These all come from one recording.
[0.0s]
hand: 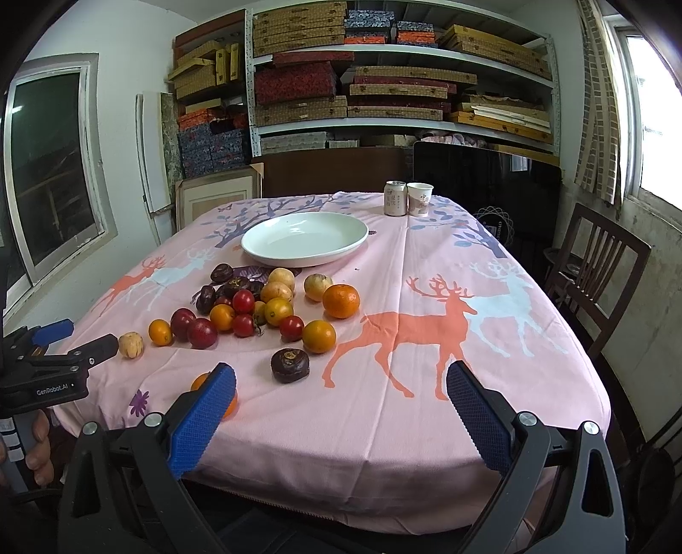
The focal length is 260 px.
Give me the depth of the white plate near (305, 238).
561 mm
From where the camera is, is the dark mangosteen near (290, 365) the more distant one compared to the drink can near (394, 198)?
No
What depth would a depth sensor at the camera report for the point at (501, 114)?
1035 mm
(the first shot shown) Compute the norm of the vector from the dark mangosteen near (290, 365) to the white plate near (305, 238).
365 mm
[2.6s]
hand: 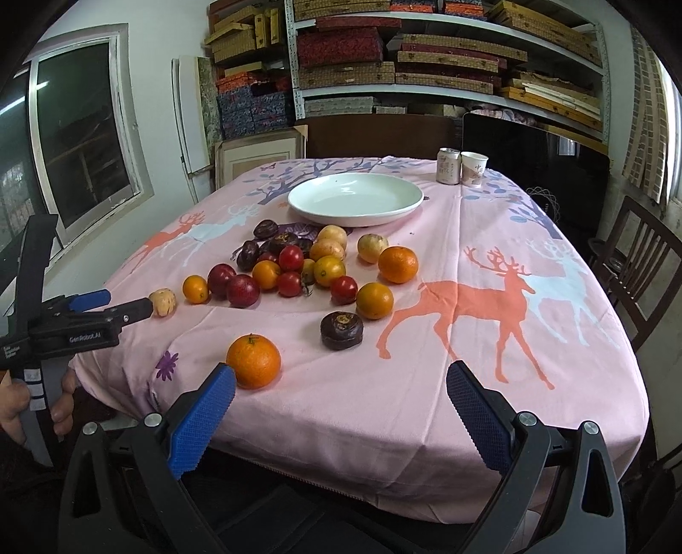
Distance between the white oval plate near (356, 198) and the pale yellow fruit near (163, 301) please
403 mm
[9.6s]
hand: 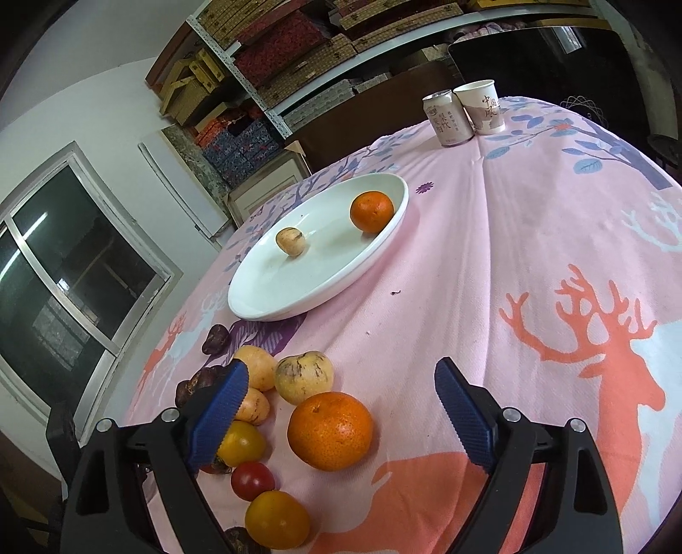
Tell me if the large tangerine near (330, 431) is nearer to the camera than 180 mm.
Yes
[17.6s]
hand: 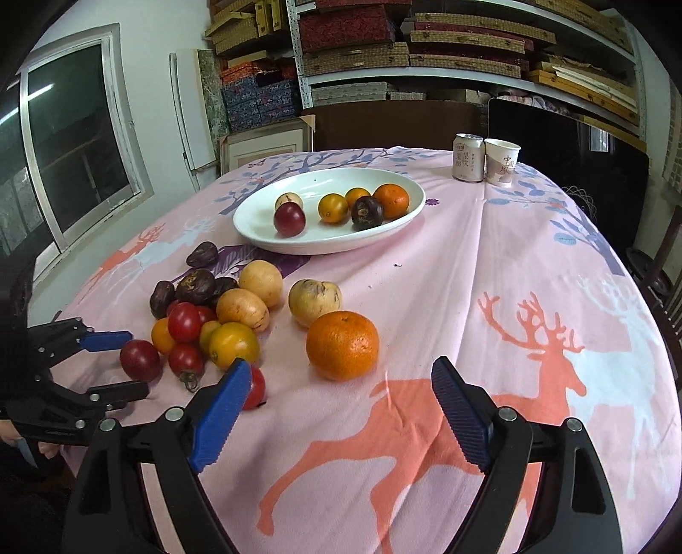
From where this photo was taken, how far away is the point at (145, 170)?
1008 mm
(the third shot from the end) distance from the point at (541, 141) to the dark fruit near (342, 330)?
1461 mm
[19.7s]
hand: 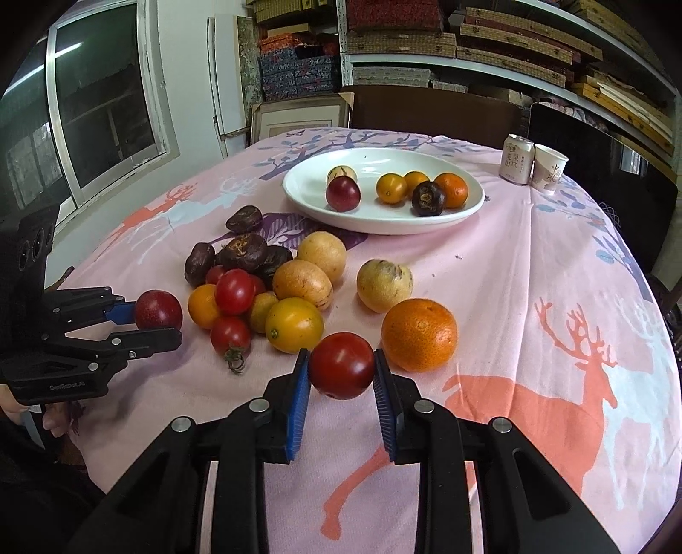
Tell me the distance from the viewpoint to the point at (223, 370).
164 mm
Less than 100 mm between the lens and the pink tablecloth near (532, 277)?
No
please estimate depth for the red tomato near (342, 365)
107 mm
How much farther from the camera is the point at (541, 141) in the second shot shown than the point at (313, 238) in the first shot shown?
336 mm
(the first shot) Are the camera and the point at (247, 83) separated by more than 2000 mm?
No
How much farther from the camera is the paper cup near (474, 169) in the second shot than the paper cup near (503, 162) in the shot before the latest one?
176 mm
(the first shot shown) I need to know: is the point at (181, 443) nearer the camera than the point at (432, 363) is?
Yes
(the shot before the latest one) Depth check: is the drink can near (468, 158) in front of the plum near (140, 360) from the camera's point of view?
No
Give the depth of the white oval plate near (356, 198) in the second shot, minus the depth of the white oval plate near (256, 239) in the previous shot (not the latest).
255 mm
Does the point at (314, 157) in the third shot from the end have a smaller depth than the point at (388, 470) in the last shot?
No
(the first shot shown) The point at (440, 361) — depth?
264 mm
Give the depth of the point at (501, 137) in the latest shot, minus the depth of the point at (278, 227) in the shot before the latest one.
585 mm
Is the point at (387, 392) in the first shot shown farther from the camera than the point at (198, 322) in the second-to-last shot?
Yes
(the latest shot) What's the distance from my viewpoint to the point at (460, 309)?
191 mm
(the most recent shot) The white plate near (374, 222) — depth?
226 mm
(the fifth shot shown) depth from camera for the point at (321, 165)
372 mm
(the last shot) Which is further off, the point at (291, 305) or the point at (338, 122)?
The point at (338, 122)
